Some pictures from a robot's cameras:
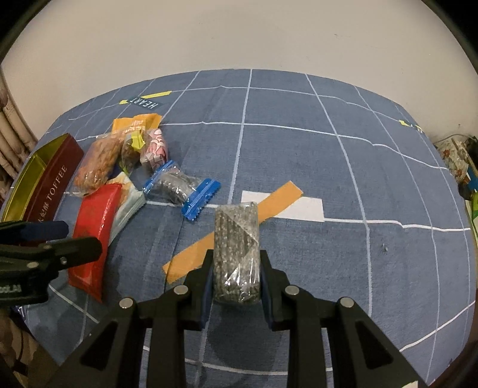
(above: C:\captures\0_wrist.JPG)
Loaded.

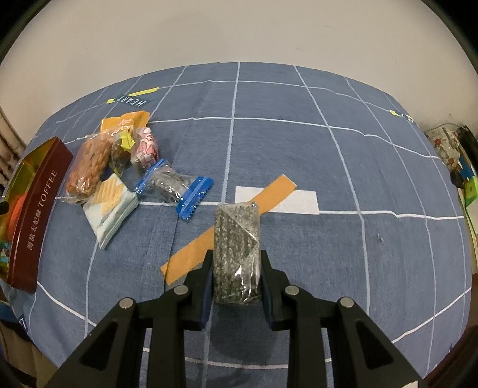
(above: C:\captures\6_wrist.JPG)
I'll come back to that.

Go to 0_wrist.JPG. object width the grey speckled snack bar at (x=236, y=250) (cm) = 2.5
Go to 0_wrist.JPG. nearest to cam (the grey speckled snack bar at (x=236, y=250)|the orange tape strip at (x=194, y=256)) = grey speckled snack bar
